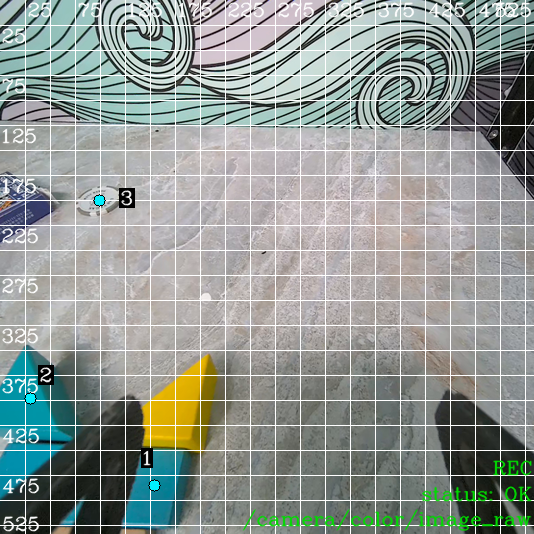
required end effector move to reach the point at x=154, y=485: 6 cm left; 6 cm down; 2 cm forward
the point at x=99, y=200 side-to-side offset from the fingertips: 18 cm left
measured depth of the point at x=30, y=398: 15 cm
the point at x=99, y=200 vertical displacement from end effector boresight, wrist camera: 1 cm up
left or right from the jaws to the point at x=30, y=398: left
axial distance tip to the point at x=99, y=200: 22 cm
